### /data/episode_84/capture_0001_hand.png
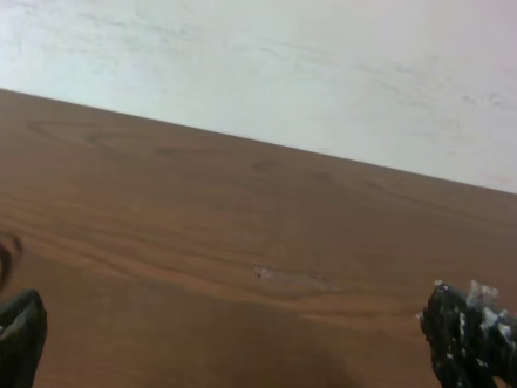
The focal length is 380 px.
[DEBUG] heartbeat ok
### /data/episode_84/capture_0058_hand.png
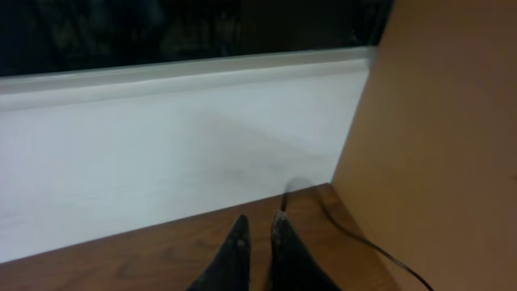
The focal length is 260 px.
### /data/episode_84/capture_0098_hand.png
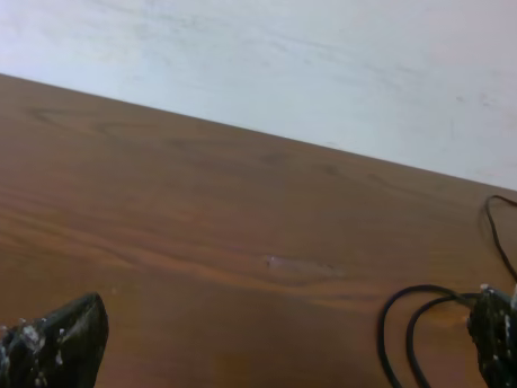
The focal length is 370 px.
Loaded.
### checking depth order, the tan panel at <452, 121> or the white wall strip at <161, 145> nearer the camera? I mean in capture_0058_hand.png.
The tan panel, by the look of it.

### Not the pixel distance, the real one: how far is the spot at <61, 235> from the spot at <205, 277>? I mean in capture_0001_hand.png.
I get 14.2 cm.

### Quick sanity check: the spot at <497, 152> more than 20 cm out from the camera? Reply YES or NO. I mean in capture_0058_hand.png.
YES

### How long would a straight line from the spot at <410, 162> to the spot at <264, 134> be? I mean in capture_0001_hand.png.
The distance is about 23.7 cm.

